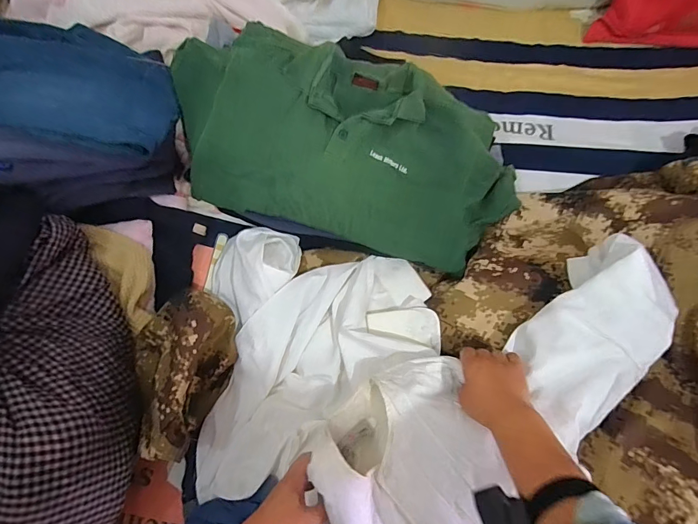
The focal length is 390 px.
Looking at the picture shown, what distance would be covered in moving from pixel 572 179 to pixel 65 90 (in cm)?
100.8

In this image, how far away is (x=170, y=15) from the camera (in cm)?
78.0

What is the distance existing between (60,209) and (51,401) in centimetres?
35.7

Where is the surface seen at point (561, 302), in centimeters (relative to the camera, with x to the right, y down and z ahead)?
(31.6, 6.0, 57.3)

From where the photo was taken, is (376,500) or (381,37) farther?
(381,37)

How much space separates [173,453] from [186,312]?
21.6 cm

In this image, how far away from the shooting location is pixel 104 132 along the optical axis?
64.9cm

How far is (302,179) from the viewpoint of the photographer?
0.68 meters

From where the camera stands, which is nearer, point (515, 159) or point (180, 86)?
point (180, 86)

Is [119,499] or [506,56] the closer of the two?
[119,499]

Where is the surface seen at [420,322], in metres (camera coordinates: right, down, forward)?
(0.121, 0.104, 0.659)

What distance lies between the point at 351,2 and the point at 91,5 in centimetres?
54.6

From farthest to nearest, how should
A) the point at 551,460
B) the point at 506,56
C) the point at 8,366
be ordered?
the point at 506,56
the point at 8,366
the point at 551,460

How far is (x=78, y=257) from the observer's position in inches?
26.56

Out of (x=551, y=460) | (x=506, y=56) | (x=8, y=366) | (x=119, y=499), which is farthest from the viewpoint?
(x=506, y=56)

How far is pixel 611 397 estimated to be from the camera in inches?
21.20

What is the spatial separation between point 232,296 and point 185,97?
379 mm

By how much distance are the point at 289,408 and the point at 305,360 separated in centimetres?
8.8

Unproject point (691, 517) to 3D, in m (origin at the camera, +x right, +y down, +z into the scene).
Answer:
(0.430, 0.321, 0.485)

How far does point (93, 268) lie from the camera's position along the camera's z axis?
2.250ft

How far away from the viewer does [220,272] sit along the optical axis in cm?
78.3

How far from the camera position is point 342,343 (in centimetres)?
67.4

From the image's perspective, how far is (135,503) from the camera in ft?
2.35
